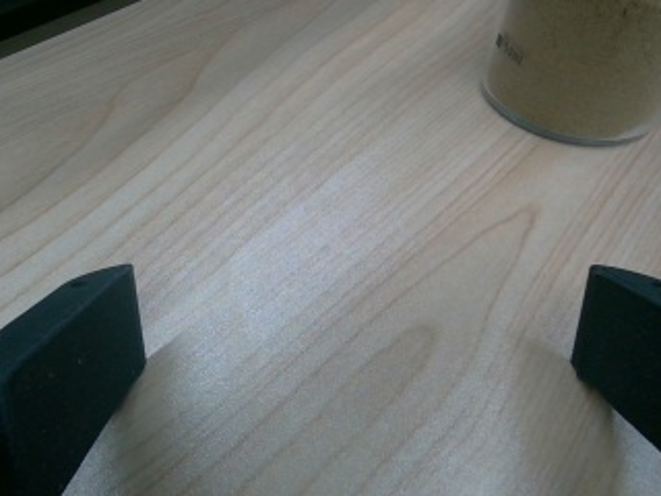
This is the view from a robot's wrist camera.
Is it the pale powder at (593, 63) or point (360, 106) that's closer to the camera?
pale powder at (593, 63)
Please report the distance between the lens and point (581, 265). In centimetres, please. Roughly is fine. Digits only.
13
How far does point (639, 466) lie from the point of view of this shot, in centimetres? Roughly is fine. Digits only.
9
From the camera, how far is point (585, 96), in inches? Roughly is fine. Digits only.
6
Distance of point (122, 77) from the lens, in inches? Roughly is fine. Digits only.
7
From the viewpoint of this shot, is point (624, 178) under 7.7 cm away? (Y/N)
N
